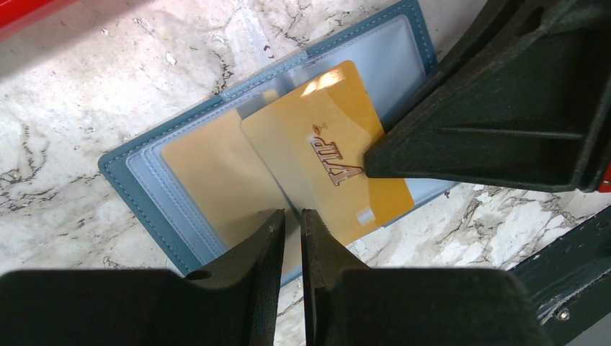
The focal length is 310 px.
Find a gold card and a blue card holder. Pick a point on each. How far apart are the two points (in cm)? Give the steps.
Gold card: at (313, 132), depth: about 14.0 cm
Blue card holder: at (387, 45), depth: about 15.1 cm
Gap in the image plane: about 5.7 cm
Depth gap = 15.1 - 14.0 = 1.1 cm
Total distance = sqrt(gap in the image plane^2 + depth gap^2) = sqrt(5.7^2 + 1.1^2) = 5.8 cm
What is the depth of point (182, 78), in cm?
12.9
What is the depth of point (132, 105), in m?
0.126
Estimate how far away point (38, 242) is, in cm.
13.0
